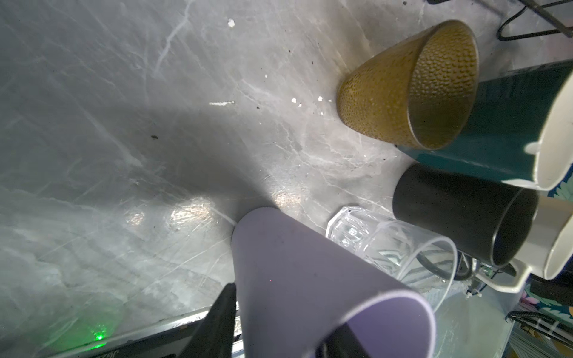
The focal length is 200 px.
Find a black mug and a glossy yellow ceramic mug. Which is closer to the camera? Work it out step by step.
Black mug: at (478, 211), depth ~ 18.2 cm
Glossy yellow ceramic mug: at (404, 100), depth ~ 12.0 cm
Comparison: 12.0 < 18.2
Closer: glossy yellow ceramic mug
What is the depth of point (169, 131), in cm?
14.4
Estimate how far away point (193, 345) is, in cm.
6.2
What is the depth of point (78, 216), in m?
0.136
